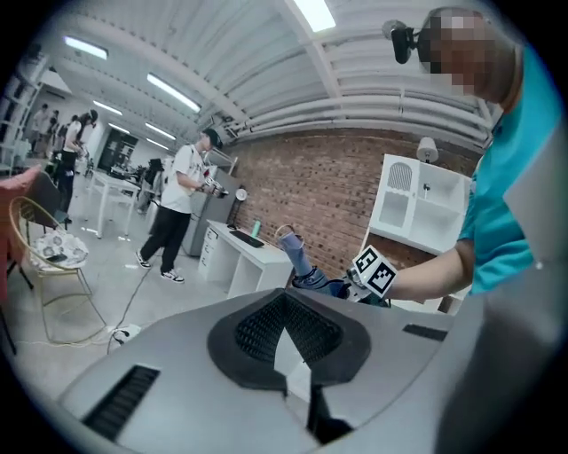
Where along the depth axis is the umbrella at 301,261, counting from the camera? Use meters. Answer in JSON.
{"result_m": 0.26}
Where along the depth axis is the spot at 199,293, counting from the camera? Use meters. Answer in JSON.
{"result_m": 1.30}
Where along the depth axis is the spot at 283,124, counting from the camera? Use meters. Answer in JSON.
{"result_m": 1.85}
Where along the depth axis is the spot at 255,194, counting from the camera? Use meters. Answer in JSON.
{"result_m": 2.15}
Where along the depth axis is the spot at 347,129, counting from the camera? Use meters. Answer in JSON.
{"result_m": 1.49}
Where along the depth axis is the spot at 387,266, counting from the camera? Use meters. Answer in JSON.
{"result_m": 0.22}
